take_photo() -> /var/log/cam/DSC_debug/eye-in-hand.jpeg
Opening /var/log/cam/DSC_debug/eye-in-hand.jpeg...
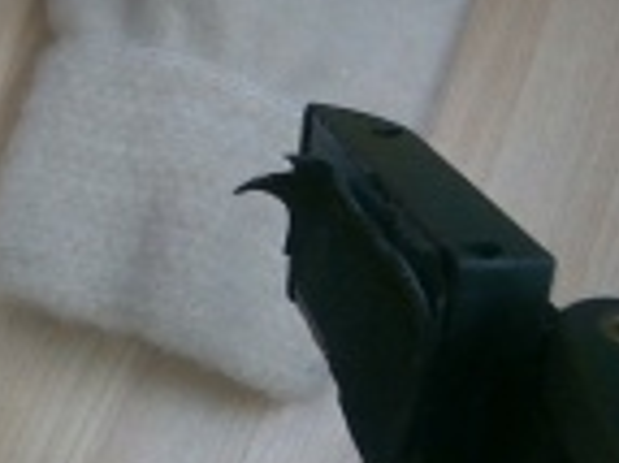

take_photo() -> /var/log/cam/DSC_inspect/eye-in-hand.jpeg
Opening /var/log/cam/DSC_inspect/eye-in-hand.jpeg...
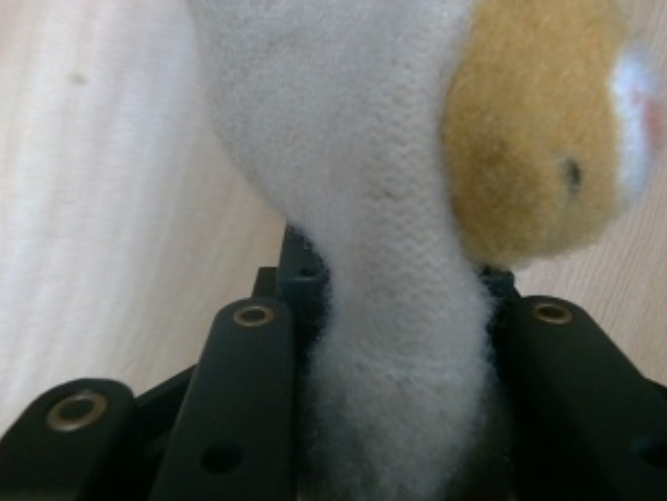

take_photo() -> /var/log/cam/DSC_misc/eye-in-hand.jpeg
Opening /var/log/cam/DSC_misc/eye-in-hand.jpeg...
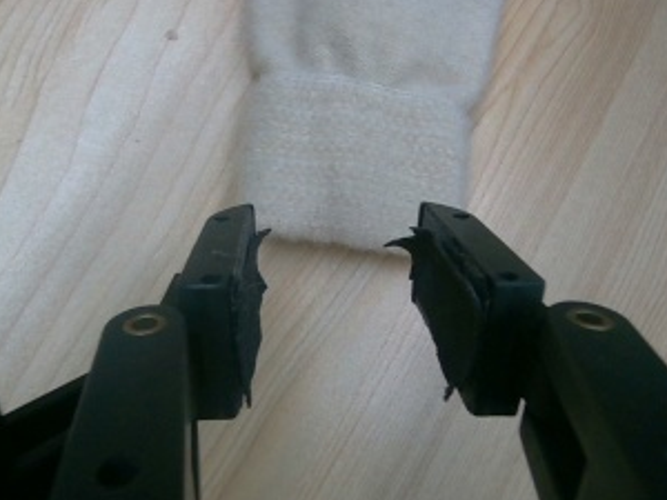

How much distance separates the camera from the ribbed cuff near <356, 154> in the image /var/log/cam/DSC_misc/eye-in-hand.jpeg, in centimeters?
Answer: 17.0 cm
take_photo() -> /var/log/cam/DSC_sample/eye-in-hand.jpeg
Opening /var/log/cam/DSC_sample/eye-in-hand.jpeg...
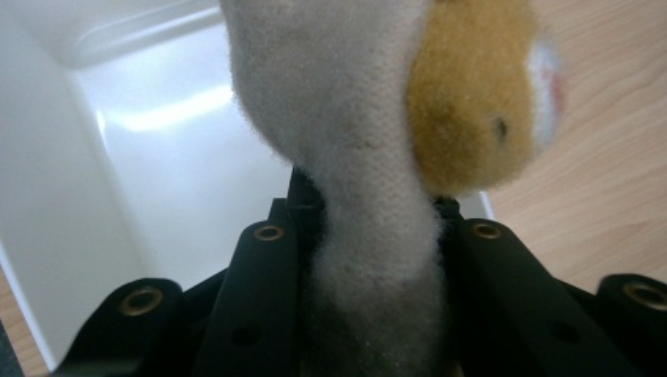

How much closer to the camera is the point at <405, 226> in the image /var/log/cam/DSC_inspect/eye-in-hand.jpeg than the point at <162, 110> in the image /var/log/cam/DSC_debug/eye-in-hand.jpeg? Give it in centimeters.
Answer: 10.6 cm
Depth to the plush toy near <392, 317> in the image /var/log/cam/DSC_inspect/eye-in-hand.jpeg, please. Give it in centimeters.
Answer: 7.0 cm
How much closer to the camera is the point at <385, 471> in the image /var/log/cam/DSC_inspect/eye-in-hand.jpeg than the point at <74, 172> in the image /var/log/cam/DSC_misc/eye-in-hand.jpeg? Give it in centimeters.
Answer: 8.3 cm
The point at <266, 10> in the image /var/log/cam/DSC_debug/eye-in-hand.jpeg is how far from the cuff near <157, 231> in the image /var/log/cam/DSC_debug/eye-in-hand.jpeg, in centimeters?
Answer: 5.0 cm
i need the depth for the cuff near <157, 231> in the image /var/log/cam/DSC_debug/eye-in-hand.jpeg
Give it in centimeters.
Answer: 16.6 cm
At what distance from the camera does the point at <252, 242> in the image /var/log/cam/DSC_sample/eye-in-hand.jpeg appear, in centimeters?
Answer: 7.5 cm
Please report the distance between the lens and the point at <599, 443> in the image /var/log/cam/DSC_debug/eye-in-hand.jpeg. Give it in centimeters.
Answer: 7.3 cm
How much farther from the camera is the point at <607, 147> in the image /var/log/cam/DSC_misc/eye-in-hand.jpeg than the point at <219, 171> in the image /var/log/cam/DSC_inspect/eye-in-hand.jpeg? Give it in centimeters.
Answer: 3.4 cm
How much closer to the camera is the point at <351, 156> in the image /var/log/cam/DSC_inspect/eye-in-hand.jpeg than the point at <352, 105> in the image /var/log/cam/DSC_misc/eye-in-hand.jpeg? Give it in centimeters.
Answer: 10.5 cm
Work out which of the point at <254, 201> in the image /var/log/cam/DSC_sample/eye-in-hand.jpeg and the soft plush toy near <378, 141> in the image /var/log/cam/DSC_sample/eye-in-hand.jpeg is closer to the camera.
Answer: the soft plush toy near <378, 141> in the image /var/log/cam/DSC_sample/eye-in-hand.jpeg
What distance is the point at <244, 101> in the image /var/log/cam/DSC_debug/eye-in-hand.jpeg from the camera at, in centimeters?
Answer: 17.9 cm
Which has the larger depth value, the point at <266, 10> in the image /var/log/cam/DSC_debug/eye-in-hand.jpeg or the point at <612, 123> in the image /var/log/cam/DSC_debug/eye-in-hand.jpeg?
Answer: the point at <612, 123> in the image /var/log/cam/DSC_debug/eye-in-hand.jpeg
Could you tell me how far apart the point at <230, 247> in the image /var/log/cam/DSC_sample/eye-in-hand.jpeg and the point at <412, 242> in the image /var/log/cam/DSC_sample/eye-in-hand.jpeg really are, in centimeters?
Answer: 19.3 cm
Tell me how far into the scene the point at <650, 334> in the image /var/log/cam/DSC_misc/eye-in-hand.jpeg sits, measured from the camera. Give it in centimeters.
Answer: 18.3 cm
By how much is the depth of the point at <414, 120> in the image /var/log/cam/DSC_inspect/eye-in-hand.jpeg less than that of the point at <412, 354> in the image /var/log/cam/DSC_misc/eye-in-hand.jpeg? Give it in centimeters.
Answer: 9.9 cm
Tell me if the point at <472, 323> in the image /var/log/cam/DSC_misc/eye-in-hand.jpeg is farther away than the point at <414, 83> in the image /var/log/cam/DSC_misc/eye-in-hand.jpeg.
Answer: nope
